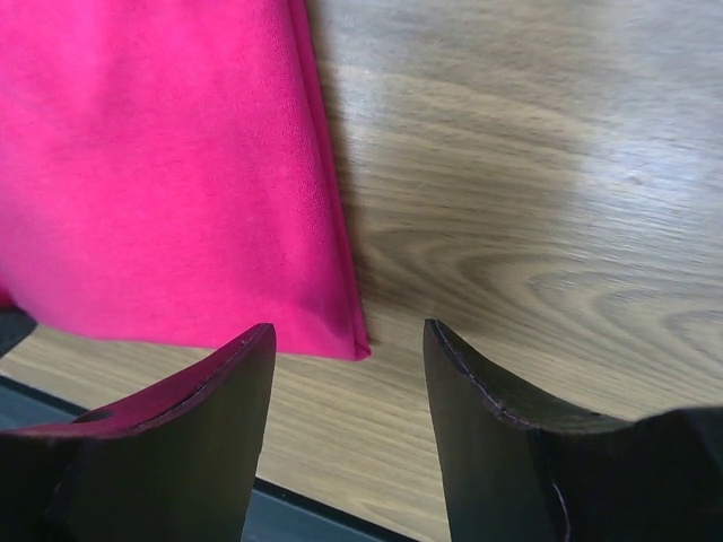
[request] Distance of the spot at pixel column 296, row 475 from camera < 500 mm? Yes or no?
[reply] Yes.
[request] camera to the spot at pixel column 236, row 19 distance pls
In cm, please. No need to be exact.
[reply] Somewhere near 11 cm.
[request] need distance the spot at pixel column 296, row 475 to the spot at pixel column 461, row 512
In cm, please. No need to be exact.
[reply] approx 18 cm
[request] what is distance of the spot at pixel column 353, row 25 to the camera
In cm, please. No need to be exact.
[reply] It's 11 cm away.
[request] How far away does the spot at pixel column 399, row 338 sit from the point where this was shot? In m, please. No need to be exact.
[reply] The depth is 0.16 m.
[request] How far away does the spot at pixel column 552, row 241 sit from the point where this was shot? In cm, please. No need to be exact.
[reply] About 12 cm.
